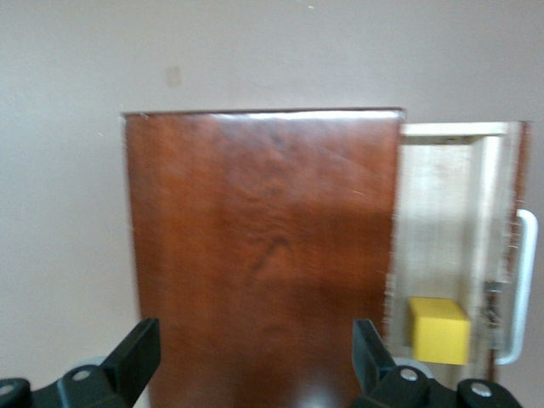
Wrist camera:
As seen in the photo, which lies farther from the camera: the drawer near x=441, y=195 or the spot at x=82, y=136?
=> The spot at x=82, y=136
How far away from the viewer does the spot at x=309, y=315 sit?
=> 12.3 inches
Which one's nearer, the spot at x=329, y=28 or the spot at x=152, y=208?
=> The spot at x=152, y=208
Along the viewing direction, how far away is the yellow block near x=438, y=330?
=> 13.6 inches
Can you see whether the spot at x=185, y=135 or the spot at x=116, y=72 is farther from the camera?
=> The spot at x=116, y=72
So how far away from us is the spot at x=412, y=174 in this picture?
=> 14.7 inches
